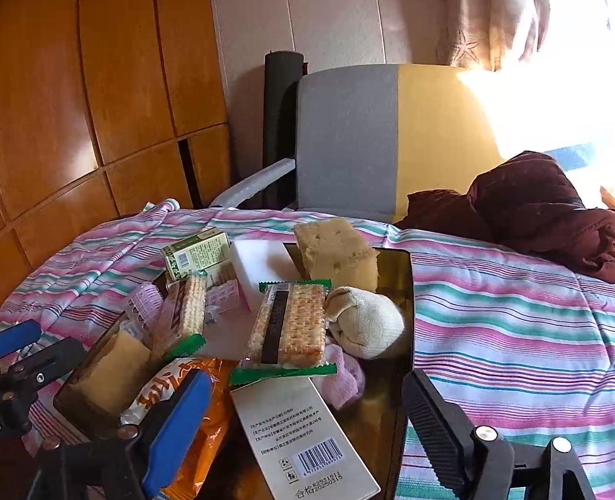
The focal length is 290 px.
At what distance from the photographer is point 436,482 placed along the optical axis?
136mm

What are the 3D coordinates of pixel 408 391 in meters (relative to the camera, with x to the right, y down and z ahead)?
(0.037, 0.050, 0.092)

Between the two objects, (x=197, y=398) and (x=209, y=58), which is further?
(x=209, y=58)

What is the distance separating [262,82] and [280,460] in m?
1.477

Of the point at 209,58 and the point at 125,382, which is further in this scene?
the point at 209,58

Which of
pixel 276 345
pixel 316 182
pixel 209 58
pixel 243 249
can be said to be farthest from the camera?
pixel 209 58

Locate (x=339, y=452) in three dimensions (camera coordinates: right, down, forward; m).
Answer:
(0.017, 0.102, 0.123)

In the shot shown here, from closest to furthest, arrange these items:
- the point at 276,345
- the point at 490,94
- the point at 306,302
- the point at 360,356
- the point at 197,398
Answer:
1. the point at 197,398
2. the point at 276,345
3. the point at 360,356
4. the point at 306,302
5. the point at 490,94

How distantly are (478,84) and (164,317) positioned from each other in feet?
3.447

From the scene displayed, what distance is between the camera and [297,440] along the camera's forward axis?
13.2 cm

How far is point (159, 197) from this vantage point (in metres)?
1.083

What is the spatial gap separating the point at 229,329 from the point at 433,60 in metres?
1.240

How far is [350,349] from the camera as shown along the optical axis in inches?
7.63

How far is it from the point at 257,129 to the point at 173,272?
4.207 feet

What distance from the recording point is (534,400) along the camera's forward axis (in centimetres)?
17.6

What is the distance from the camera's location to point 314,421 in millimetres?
140

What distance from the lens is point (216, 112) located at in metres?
1.312

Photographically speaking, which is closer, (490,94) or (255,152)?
(490,94)

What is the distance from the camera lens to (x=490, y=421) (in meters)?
0.169

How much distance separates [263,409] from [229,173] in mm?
1456

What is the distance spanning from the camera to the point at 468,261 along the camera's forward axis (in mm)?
363

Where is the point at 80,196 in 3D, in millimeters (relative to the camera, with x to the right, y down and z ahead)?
(-741, -209, 741)

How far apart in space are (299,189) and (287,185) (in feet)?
0.305
